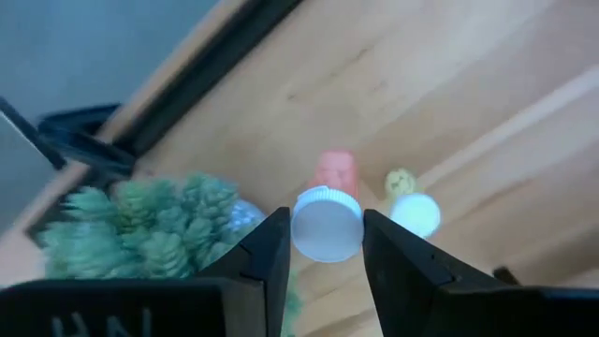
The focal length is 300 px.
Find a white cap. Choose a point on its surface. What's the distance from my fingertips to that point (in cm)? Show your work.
Where the fingertips would meet: at (330, 224), depth ≈ 11.0 cm
White cap: at (328, 225), depth ≈ 10.4 cm
Ahead = object depth − fingertip depth = 10.4 − 11.0 = -0.6 cm
Right of the fingertips ≈ -0.1 cm
Down from the fingertips ≈ -0.1 cm
Total distance = √(ahead² + right² + down²) = √((-0.6)² + (-0.1)² + (-0.1)²) = 0.6 cm
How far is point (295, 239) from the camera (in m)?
0.107
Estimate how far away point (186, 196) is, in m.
0.185
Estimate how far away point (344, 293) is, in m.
0.273
